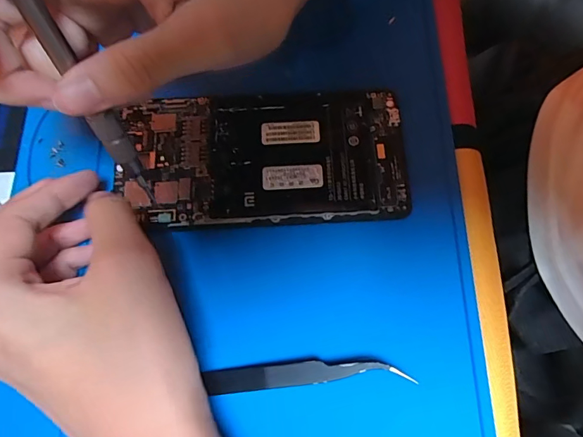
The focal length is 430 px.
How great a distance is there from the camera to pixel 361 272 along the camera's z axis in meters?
0.209

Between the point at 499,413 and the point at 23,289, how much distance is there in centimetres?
20.3

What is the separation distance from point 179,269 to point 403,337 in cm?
11.2

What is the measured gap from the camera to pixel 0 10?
0.136 metres

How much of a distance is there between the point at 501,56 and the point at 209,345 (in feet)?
1.383

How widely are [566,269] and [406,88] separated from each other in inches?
7.66

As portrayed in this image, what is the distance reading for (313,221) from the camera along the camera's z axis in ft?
0.691

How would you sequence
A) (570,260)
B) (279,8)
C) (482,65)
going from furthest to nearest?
(482,65) > (570,260) > (279,8)

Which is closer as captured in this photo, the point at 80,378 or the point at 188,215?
the point at 80,378

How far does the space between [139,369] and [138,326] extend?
0.014 metres

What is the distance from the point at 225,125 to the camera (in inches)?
8.92

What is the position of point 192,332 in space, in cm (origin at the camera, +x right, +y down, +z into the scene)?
(-4.6, 5.4, 20.5)

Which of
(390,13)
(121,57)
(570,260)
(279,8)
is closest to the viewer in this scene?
(121,57)

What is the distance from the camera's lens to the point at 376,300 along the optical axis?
8.00 inches

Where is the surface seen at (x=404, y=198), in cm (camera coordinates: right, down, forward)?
(5.6, -1.0, 21.0)

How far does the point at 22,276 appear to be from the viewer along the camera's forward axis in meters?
0.158

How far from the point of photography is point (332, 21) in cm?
24.8

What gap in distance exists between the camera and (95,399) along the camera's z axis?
0.468ft

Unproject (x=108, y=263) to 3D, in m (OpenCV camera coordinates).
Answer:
(-0.064, 0.016, 0.153)

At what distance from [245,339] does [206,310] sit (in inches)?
0.95

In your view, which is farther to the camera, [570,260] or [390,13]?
[570,260]

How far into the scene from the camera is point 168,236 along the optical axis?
215 millimetres
